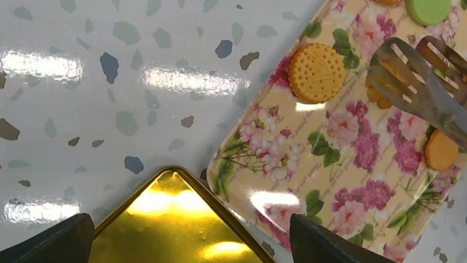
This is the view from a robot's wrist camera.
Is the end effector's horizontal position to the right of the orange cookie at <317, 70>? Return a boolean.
False

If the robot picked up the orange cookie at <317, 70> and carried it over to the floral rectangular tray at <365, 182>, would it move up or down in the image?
Down

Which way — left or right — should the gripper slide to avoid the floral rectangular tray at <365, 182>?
Left

